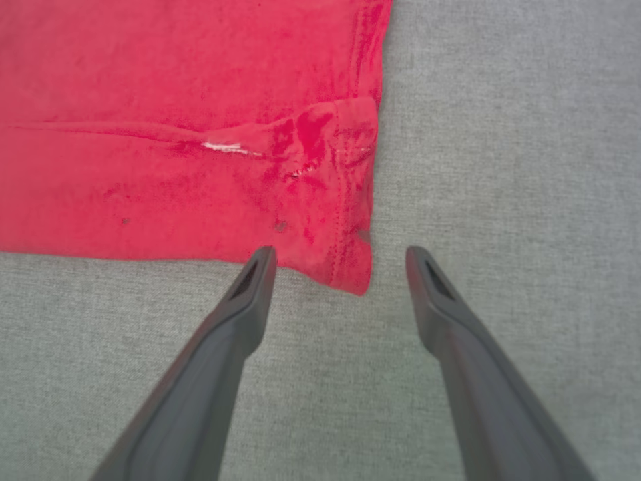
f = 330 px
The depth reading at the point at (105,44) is 191 millimetres.
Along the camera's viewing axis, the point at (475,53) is 172 millimetres out.
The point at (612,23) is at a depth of 175 millimetres.
